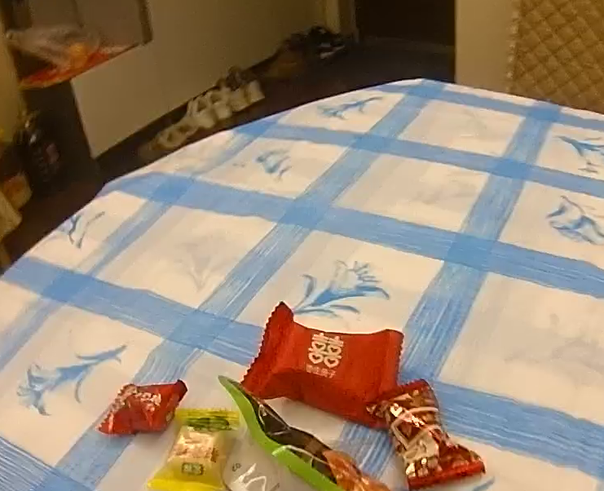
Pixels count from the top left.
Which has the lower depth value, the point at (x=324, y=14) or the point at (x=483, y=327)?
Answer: point at (x=483, y=327)
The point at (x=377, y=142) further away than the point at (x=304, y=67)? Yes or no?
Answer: no
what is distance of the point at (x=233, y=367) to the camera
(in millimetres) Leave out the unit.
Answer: 301
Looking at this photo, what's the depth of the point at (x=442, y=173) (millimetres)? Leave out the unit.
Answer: 438
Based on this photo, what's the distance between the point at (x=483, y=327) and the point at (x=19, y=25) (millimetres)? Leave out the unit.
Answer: 2261
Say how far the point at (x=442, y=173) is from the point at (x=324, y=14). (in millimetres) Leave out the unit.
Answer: 2939
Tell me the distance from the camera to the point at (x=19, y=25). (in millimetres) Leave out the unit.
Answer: 2027
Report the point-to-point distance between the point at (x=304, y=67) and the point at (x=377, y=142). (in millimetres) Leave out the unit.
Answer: 2491
